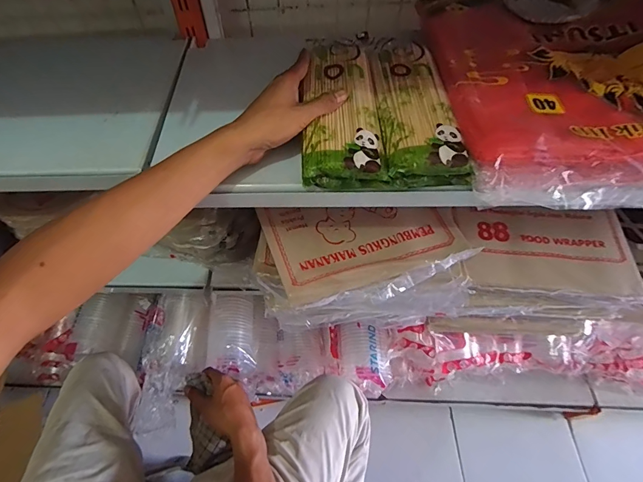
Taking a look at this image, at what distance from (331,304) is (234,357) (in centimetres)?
31.4

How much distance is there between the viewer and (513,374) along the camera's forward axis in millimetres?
941

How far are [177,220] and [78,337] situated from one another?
1.941ft

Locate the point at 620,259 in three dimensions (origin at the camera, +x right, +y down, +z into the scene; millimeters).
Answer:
(446, 28, 600)

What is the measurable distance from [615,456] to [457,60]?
1.262m

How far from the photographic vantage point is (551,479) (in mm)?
960

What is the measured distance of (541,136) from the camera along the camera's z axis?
1.227 ft

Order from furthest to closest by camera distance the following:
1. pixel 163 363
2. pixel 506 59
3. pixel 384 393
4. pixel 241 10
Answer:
pixel 384 393, pixel 163 363, pixel 241 10, pixel 506 59

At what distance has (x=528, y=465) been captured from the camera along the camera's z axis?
0.989 m

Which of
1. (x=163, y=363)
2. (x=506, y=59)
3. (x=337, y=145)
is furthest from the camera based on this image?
(x=163, y=363)

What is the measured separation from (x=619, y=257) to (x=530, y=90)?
33.6 centimetres

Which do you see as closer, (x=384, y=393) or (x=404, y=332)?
(x=404, y=332)

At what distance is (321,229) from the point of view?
1.798 ft

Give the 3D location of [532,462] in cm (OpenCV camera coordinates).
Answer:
(53.2, 56.6, 99.1)

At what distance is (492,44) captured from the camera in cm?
48.3

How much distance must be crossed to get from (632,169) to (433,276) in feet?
0.750

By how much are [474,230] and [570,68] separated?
0.810 feet

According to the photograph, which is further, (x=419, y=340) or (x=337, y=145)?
(x=419, y=340)

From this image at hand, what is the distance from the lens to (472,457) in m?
1.014

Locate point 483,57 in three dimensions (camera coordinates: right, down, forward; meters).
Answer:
(0.192, -0.222, 0.464)

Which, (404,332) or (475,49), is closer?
(475,49)

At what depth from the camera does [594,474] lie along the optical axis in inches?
45.52

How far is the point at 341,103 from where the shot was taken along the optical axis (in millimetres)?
417
